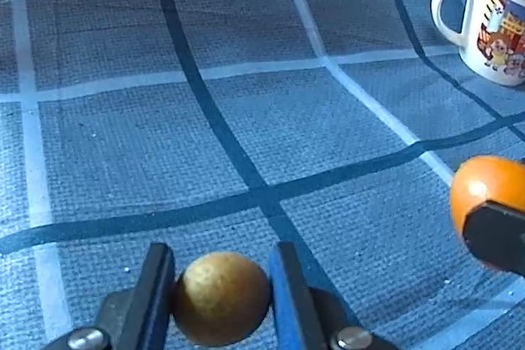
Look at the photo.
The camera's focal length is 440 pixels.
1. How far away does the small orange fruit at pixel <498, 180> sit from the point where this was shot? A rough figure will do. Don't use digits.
Twelve centimetres.
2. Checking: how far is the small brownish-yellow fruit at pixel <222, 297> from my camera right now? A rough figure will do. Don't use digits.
Ten centimetres.
